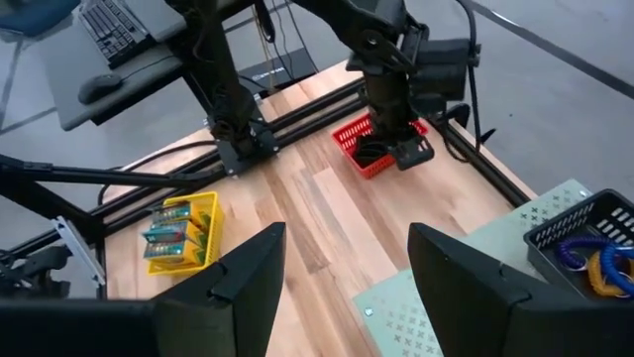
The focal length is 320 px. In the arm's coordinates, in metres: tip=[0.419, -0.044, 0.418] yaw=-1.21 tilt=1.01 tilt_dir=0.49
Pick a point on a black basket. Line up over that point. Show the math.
Black basket: at (584, 243)
Spot straight below the gripper: below the image
Offset right in the image ≈ 0.230 m
Offset up in the image ≈ 0.102 m
Image right, in the arm's axes = (cos(yaw), sin(yaw)) = (cos(-1.21), sin(-1.21)) = (0.353, -0.936)
Image up, in the arm's axes = (-sin(yaw), cos(yaw)) = (0.936, 0.353)
Move = offset right · image right + offset up · image up = 0.230 · (0.353, -0.936) + 0.102 · (0.936, 0.353) = (0.177, -0.179) m
New position = tip + move = (0.419, -0.044) + (0.177, -0.179) = (0.596, -0.223) m
Length of the move = √(0.177² + (-0.179)²) = 0.252 m
Lined up before moving (within 0.02 m)? 0.252 ≥ 0.02, so no
